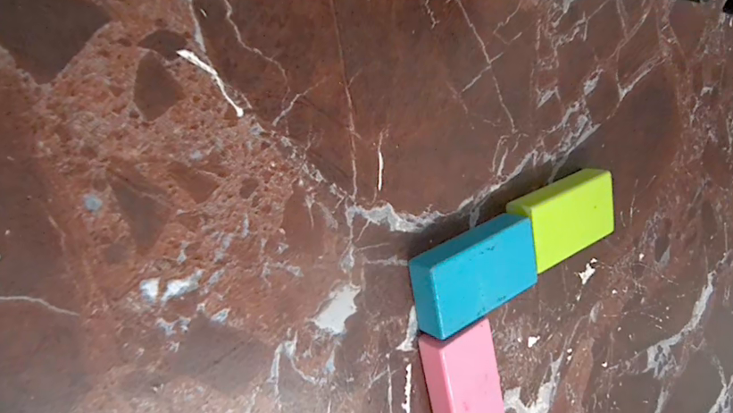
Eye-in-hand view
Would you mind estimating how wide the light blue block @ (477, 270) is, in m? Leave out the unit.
0.034
